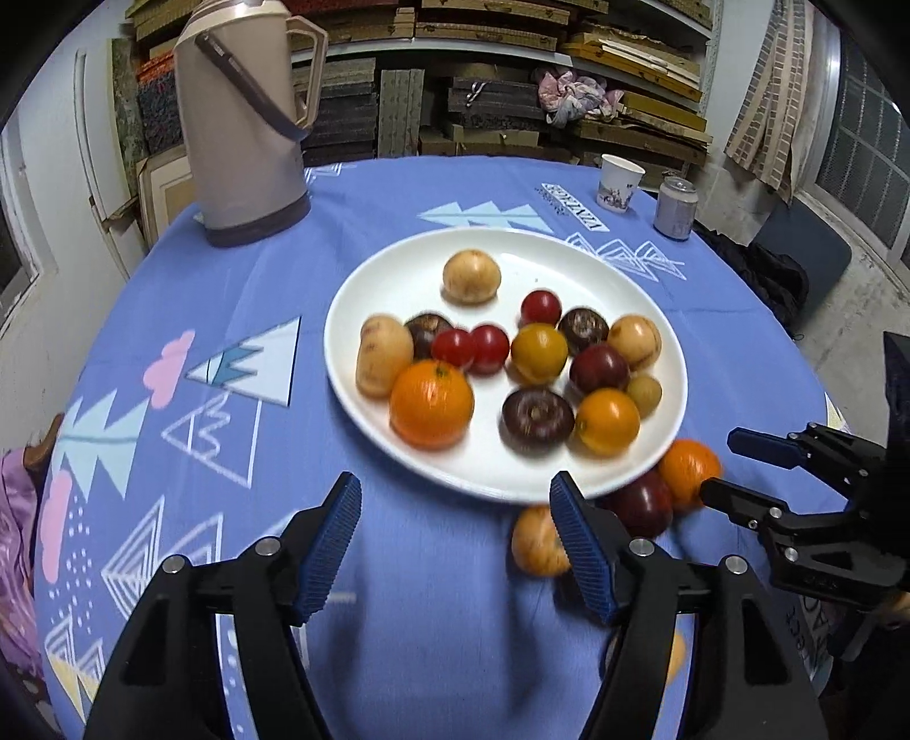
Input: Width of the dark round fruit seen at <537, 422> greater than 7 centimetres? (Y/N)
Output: N.
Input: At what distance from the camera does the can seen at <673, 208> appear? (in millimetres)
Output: 399 millimetres.
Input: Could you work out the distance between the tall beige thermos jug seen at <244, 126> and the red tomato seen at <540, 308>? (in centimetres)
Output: 37.1 centimetres.
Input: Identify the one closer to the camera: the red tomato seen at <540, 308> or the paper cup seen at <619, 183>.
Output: The red tomato.
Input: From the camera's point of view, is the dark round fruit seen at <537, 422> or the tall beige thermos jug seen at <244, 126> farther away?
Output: The tall beige thermos jug.
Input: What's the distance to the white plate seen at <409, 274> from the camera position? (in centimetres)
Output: 28.4 centimetres.
